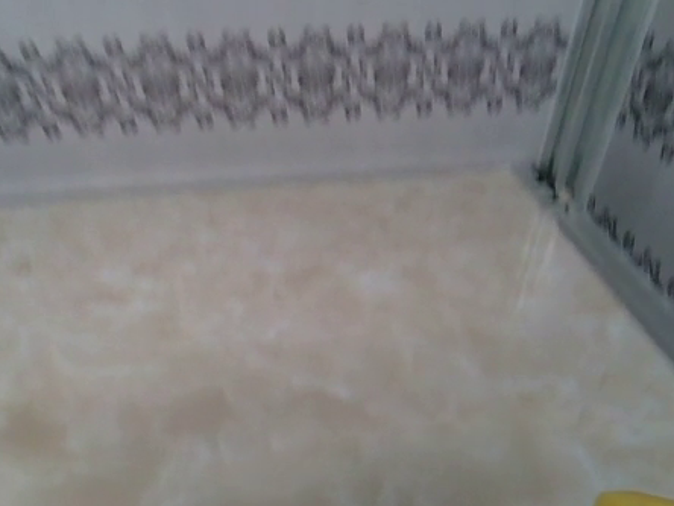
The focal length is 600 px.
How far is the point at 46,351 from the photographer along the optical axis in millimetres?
319

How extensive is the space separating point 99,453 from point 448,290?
224mm

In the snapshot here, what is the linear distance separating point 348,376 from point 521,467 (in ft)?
0.311

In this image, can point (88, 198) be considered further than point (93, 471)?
Yes

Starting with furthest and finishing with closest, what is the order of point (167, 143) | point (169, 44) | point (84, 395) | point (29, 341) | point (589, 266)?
point (167, 143)
point (169, 44)
point (589, 266)
point (29, 341)
point (84, 395)

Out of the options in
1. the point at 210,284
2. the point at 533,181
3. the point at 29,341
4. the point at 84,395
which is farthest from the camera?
the point at 533,181

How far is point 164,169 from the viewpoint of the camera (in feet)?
1.610

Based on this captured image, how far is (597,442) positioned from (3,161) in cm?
45.8

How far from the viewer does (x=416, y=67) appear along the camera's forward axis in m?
0.489

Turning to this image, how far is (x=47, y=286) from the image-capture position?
36.5 cm

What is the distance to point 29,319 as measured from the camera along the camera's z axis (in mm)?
339

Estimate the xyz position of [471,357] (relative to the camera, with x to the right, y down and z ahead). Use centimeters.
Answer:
(7.3, 5.8, 33.1)

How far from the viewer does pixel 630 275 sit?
0.452 metres

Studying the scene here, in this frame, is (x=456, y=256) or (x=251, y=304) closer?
(x=251, y=304)

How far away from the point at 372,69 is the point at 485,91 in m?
0.099

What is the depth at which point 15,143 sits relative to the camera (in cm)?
45.8

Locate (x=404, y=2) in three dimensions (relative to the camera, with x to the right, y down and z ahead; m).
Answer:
(0.049, -0.185, 0.460)

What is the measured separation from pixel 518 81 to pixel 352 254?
0.224 metres

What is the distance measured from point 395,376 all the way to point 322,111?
0.839ft

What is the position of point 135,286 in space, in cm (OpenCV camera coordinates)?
(-12.7, 2.1, 36.9)

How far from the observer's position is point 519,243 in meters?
0.424

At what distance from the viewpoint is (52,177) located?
473mm
